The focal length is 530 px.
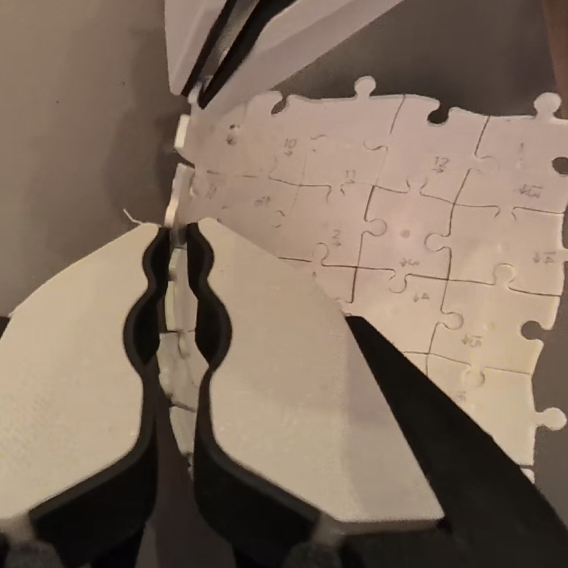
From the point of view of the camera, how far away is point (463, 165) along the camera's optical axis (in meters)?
0.169

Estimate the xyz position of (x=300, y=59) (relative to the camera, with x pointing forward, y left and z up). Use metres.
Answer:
(0.108, -0.002, 0.045)

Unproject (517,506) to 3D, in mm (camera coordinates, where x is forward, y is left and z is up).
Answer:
(72, -26, -27)

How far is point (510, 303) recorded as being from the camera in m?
0.173

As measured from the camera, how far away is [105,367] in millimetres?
80

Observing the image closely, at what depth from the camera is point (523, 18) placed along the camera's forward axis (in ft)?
0.757

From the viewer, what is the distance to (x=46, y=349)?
0.266 ft

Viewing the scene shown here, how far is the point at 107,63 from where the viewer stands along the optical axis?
0.483ft

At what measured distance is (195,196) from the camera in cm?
15.0

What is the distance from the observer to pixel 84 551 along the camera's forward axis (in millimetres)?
68

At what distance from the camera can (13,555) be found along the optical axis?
5.5cm
